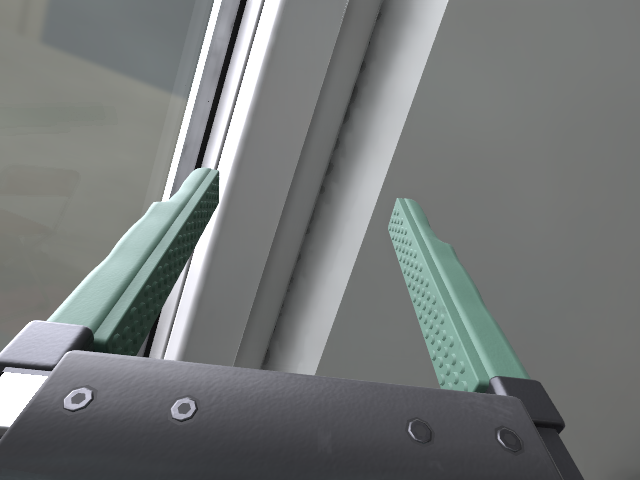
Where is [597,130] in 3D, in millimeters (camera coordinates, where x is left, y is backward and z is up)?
(-267, -344, 105)

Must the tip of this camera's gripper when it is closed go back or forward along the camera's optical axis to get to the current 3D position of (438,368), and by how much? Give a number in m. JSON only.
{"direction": "back", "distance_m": 0.065}

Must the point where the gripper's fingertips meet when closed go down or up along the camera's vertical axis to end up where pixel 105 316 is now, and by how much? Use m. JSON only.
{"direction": "down", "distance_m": 0.035}

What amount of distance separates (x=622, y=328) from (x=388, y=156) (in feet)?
1.56

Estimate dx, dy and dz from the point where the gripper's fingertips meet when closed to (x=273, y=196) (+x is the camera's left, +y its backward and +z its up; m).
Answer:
(0.031, -0.113, 0.016)

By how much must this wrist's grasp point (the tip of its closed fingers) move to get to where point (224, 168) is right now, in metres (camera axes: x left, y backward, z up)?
(0.061, -0.081, 0.031)

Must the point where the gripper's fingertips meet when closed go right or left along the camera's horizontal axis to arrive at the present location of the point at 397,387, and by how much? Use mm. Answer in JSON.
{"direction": "right", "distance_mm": 20}

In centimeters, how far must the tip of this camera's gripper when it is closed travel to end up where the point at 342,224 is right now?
12.4

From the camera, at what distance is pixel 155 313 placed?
0.329 ft

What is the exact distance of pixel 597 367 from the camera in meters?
0.50

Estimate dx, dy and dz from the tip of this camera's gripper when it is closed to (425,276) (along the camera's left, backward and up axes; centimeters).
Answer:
(-4.1, 4.7, -3.1)

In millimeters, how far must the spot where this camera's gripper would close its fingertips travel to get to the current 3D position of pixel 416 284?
66

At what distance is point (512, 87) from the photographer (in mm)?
281

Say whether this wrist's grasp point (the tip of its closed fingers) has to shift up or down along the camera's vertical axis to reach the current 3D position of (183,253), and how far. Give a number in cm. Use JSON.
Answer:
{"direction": "down", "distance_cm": 2.3}

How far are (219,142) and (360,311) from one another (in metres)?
0.16

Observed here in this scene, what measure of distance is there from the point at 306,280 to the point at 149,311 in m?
0.23

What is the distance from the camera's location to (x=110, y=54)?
61.75 inches

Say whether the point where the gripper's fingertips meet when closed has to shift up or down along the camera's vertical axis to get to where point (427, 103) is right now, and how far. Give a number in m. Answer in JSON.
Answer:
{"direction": "up", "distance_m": 0.077}

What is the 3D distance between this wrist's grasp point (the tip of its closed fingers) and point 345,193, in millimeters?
132

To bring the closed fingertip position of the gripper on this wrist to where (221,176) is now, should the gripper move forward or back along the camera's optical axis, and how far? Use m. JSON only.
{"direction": "forward", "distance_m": 0.082}
